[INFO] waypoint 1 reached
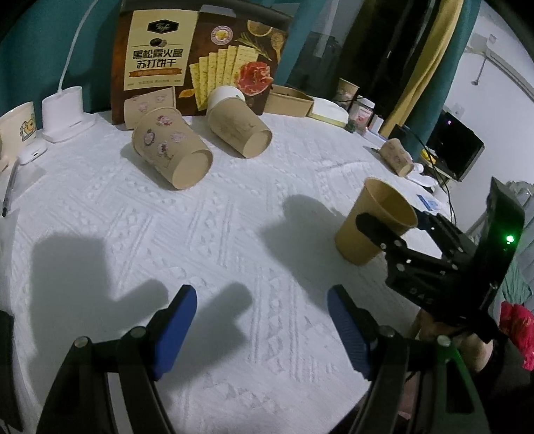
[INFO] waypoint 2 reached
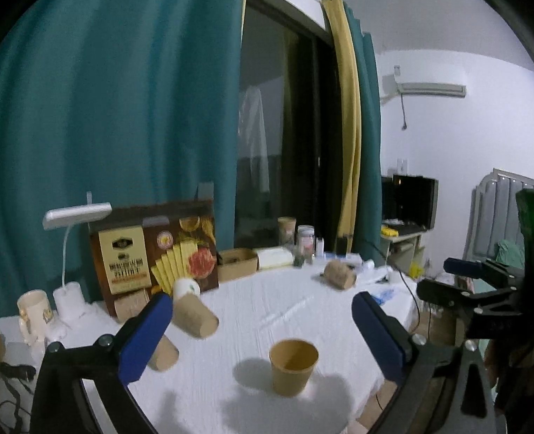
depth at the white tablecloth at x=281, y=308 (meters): 0.506
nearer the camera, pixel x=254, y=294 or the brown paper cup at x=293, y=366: brown paper cup at x=293, y=366
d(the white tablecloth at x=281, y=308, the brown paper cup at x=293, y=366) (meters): 0.221
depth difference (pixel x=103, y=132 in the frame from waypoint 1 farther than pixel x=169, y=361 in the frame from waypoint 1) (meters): 0.202
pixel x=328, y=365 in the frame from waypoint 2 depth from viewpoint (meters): 0.309
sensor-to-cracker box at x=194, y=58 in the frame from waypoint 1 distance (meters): 0.290
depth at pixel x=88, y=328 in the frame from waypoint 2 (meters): 0.318
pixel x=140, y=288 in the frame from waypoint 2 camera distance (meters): 0.441
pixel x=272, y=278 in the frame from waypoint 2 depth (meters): 0.669
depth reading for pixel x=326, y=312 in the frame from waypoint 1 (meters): 0.175
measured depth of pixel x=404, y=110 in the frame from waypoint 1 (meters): 0.862
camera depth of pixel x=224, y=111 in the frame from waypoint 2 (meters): 0.582
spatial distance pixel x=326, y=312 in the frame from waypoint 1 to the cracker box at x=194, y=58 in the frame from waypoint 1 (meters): 0.425
